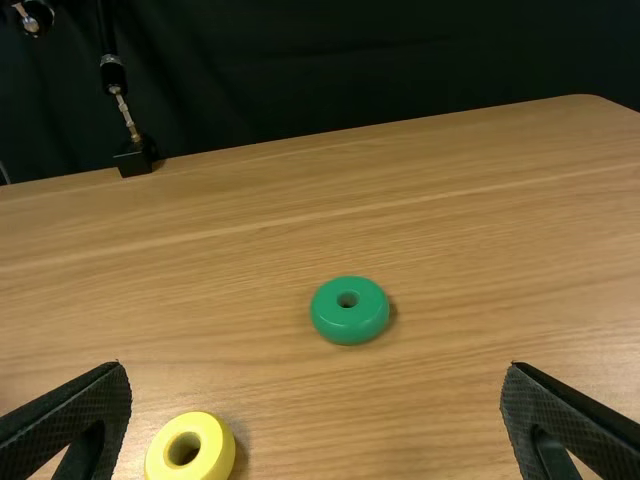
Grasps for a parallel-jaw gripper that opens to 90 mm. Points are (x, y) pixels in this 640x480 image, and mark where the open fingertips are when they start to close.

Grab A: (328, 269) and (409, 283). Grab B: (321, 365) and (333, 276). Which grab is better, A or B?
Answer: B

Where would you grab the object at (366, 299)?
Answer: [[299, 320], [402, 310]]

